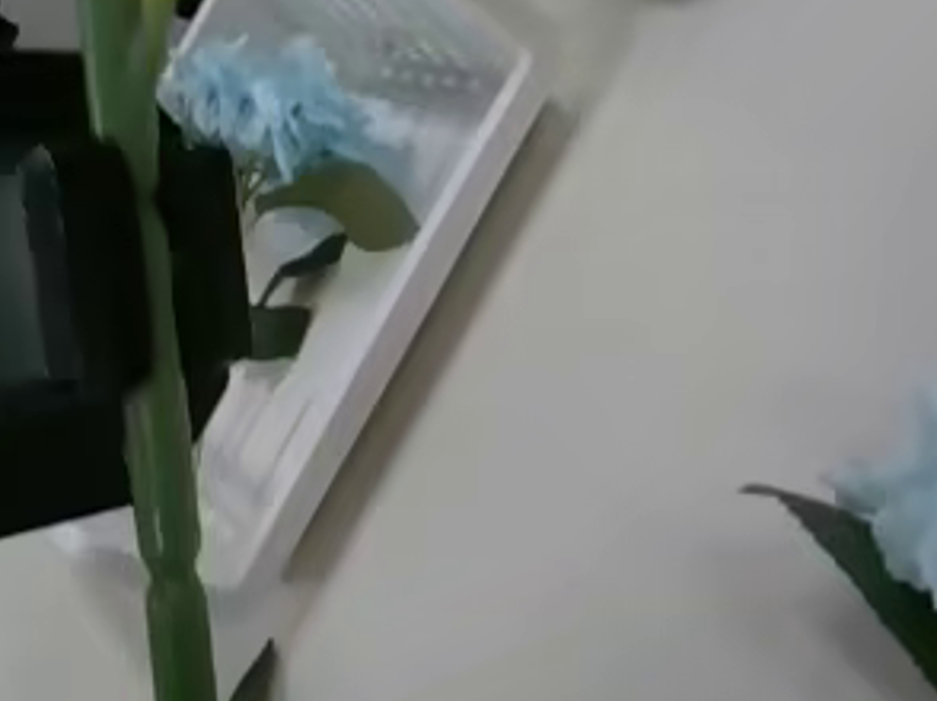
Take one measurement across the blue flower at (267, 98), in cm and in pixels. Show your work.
Actual span: about 7.3 cm
Endpoints: (267, 52), (267, 180)
Apparent span = 180 - 52 = 128 px
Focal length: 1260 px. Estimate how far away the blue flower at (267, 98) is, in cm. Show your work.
Distance = focal length * actual span / apparent span = 1260 * 7.3 / 128 = 71.9 cm
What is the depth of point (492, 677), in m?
0.544
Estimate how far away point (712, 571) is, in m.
0.480
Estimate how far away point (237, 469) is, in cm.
75.8
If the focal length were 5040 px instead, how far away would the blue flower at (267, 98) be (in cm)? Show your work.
Distance = focal length * actual span / apparent span = 5040 * 7.3 / 128 = 287.4 cm
